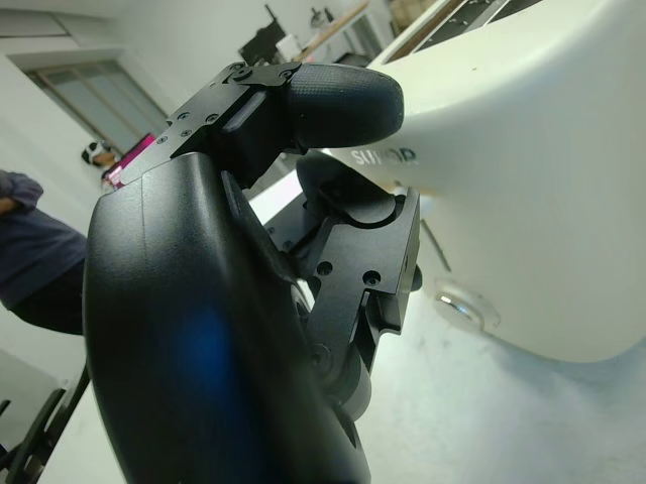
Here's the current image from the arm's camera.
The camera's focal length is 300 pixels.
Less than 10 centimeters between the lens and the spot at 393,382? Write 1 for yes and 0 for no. 0
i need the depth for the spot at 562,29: ~6.3 centimeters
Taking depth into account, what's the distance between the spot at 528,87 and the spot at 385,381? ~19.1 centimeters
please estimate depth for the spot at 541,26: ~6.8 centimeters
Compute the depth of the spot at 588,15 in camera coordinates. ~6.1 centimeters
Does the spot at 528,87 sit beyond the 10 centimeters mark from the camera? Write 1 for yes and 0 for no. 0
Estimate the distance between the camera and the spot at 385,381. ~20.3 centimeters
